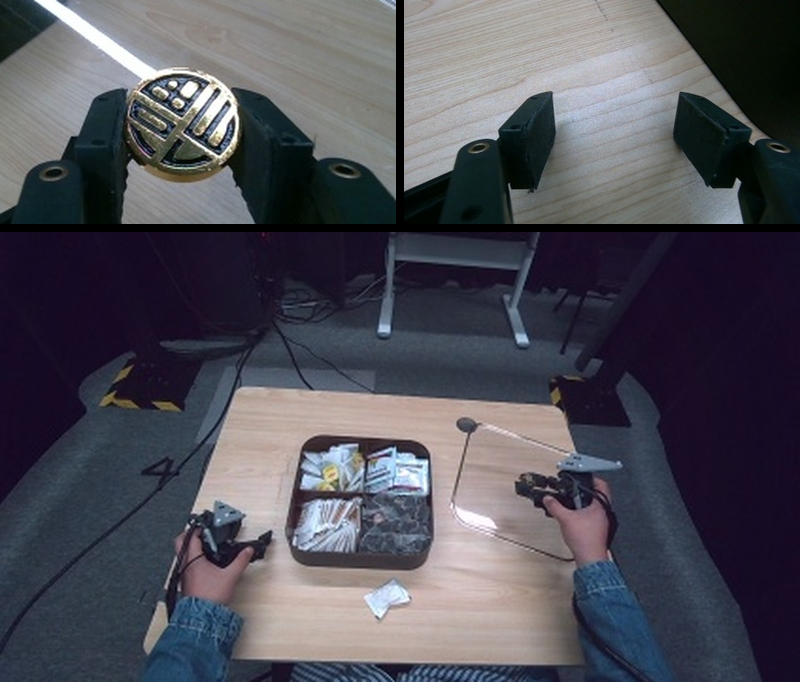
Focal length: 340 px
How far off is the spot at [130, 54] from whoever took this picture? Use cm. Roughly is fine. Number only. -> 24
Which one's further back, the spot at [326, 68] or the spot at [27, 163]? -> spot at [326, 68]
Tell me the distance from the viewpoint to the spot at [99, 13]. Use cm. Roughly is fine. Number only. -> 27
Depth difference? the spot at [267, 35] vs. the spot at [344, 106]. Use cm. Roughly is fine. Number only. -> 3
